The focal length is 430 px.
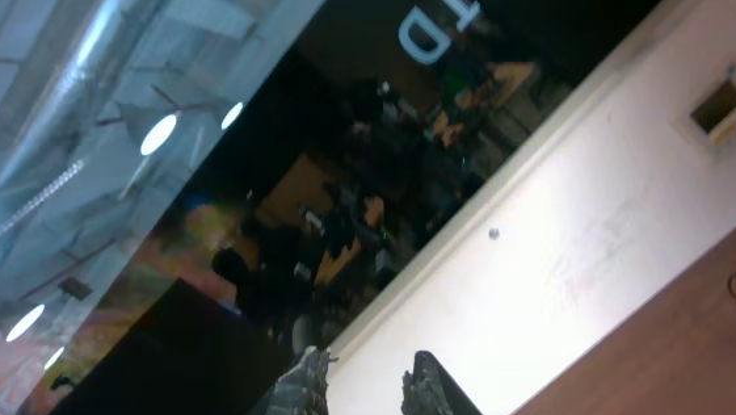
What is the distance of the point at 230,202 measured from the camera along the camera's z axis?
2.717ft

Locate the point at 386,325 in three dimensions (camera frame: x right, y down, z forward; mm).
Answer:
(36, 233, 840)

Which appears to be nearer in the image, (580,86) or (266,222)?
(580,86)

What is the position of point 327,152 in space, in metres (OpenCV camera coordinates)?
(-0.076, -0.101, 0.797)

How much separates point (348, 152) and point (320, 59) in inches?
6.72

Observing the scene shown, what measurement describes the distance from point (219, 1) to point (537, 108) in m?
0.578

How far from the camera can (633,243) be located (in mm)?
789

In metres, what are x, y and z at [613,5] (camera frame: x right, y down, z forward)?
(0.411, -0.338, 0.711)

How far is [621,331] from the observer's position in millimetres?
824

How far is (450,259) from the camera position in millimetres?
800

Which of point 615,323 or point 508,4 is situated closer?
point 508,4

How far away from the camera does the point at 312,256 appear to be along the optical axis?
85.4 cm

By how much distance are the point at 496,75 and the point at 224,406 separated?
0.897 m

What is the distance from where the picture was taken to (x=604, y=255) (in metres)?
0.796

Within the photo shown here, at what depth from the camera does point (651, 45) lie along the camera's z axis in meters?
0.692

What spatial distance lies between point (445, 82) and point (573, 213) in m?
0.333

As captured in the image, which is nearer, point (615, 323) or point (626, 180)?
point (626, 180)

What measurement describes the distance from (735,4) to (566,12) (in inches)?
9.81

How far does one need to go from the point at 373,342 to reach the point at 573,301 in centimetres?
40.2

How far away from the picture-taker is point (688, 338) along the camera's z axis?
710 millimetres

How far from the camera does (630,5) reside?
710mm
